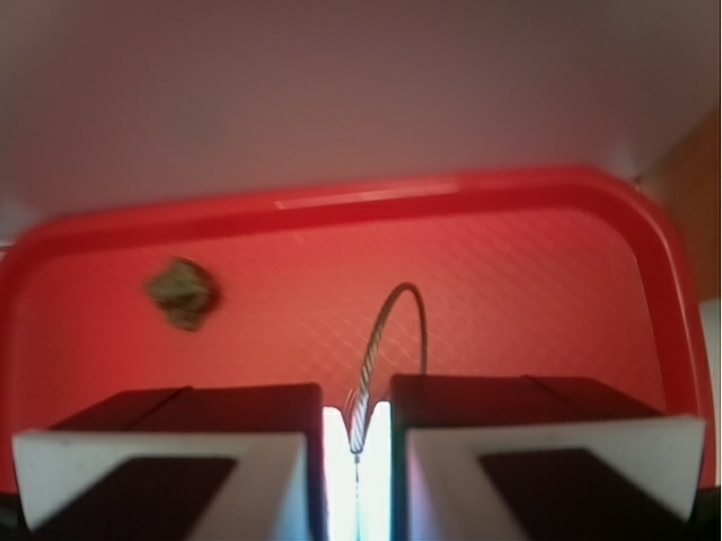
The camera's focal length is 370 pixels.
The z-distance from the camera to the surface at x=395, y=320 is 0.204 metres.
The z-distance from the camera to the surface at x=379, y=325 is 0.203 metres.
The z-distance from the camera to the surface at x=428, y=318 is 0.203 metres.
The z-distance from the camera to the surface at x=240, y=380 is 0.201 metres.
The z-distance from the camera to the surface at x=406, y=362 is 0.199 metres.
